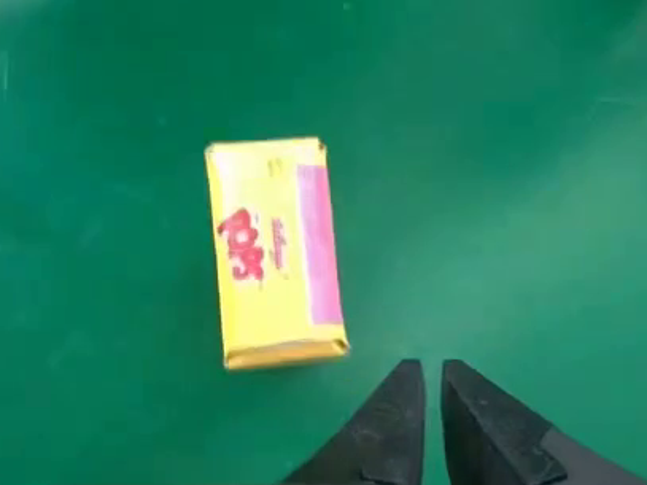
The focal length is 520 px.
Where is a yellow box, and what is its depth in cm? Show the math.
Pixel: (280, 309)
Endpoints: (266, 142), (287, 363)
Span in pixels = sqrt((287 - 266)**2 + (363 - 142)**2) = 222 px
Real span ~ 7.4 cm
Distance = focal length * real span / span in pixels = 520 * 7.4 / 222 = 17.3 cm
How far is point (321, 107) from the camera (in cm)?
30.9
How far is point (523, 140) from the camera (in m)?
0.34
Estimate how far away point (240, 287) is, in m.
0.16
